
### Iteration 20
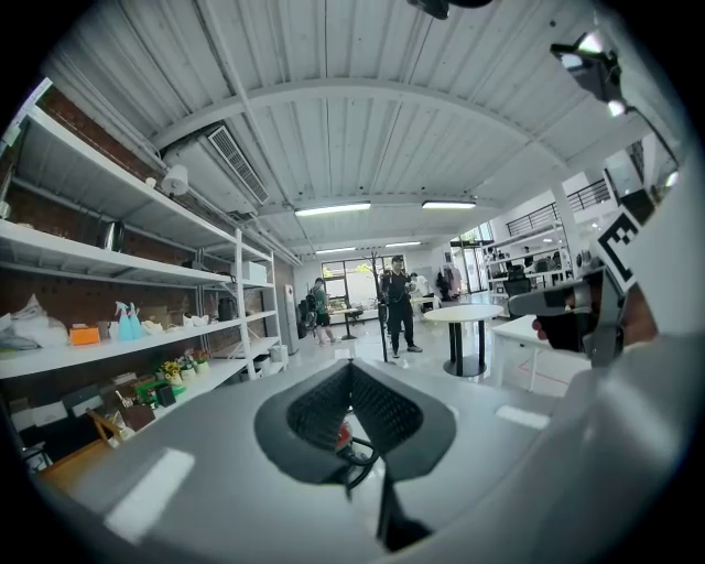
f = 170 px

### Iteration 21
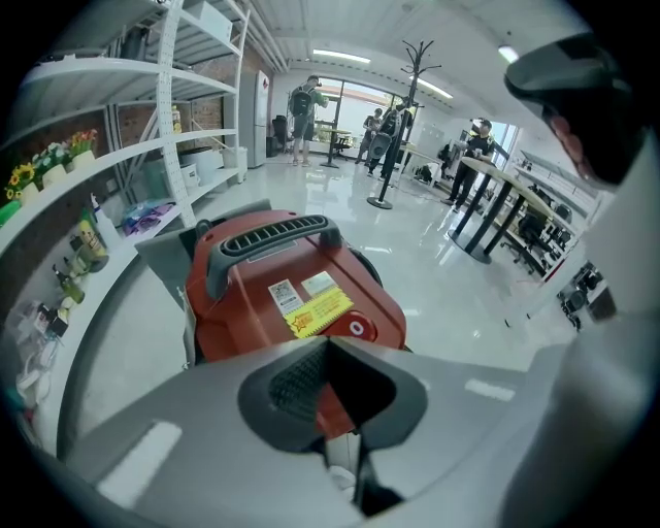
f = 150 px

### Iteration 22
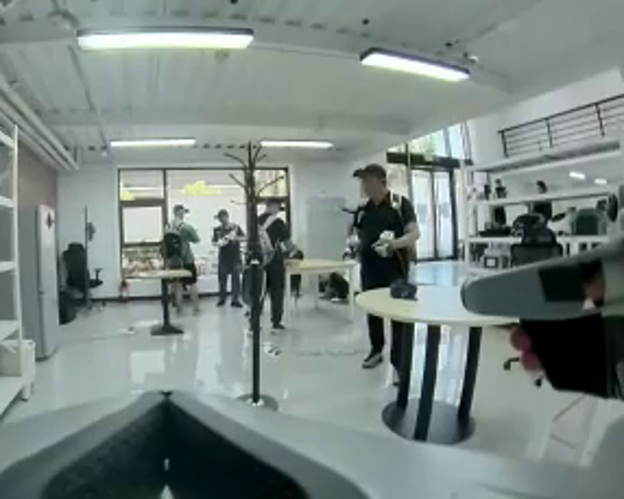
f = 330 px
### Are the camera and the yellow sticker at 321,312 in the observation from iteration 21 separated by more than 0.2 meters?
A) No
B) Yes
A) No

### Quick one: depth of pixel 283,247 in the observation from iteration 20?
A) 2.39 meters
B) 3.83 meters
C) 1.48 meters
B) 3.83 meters

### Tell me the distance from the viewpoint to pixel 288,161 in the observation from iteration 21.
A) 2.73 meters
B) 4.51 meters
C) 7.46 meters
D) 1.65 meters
A) 2.73 meters

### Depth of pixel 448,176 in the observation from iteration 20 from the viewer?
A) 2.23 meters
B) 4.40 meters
A) 2.23 meters

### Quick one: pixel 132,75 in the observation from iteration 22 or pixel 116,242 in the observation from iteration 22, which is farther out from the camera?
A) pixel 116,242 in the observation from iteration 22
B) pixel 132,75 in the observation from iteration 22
A) pixel 116,242 in the observation from iteration 22

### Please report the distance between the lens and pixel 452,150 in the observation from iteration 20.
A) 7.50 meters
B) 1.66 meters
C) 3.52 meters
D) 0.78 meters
B) 1.66 meters

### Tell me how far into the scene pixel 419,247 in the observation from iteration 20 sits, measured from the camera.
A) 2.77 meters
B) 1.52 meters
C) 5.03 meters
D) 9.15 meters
C) 5.03 meters

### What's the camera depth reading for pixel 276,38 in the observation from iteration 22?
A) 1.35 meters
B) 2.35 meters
B) 2.35 meters

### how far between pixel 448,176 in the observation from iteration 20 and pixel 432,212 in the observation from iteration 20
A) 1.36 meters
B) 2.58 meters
A) 1.36 meters

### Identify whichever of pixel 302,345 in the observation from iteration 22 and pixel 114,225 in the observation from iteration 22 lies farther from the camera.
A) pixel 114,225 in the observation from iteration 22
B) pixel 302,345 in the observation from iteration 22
A) pixel 114,225 in the observation from iteration 22

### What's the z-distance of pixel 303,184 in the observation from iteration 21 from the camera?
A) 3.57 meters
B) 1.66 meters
B) 1.66 meters

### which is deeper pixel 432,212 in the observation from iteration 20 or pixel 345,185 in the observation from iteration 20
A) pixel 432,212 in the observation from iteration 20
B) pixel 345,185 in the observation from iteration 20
A) pixel 432,212 in the observation from iteration 20

